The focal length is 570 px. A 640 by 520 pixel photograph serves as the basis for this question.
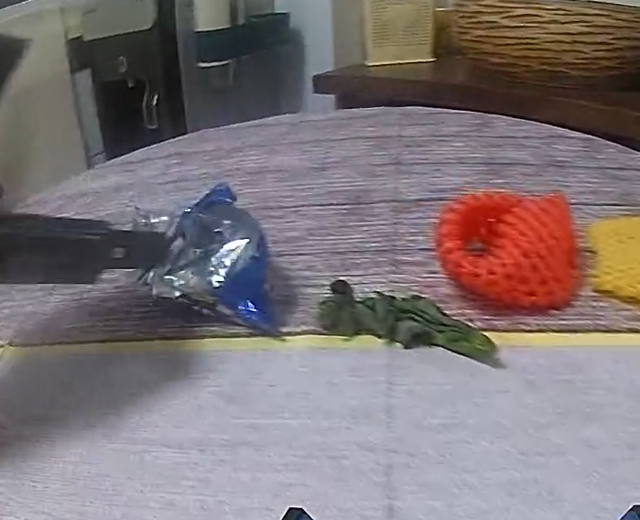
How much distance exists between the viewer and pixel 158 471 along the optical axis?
8.60 inches

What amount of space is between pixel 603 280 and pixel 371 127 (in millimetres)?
371

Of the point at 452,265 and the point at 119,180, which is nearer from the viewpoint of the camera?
the point at 452,265

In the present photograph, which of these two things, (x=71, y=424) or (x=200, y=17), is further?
(x=200, y=17)

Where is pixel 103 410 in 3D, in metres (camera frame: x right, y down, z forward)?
(-0.110, 0.067, 0.259)

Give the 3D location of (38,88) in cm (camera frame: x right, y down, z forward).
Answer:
(-63.5, -39.6, 109.7)

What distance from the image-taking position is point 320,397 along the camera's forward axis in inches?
9.60

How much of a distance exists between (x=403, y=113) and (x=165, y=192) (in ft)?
0.944

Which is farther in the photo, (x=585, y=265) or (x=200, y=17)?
(x=200, y=17)

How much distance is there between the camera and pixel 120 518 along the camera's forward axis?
0.200 meters

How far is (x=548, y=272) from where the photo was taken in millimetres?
267

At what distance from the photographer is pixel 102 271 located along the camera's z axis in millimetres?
249

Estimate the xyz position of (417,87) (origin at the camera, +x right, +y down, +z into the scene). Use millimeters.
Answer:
(147, -289, 897)

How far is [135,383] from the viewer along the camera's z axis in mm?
273

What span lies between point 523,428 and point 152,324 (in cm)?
21.3

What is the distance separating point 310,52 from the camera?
1098mm

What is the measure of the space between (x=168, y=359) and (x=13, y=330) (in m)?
0.143

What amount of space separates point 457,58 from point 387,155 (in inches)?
26.02

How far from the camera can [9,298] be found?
383 mm

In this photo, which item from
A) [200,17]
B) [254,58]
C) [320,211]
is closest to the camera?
[320,211]

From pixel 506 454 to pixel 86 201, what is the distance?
47.4cm

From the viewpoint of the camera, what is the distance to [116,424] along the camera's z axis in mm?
248

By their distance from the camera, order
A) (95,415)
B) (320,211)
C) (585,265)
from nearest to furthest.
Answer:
1. (95,415)
2. (585,265)
3. (320,211)
